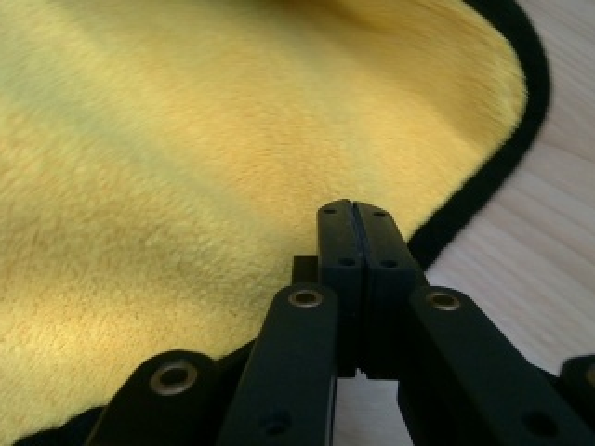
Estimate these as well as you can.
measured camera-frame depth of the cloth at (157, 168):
10.5 cm
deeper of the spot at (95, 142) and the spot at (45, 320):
the spot at (95, 142)
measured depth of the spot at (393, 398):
10.4 cm
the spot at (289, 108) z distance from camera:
12.6 cm
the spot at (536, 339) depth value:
11.0 cm
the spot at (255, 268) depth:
9.8 cm
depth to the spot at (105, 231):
9.8 cm
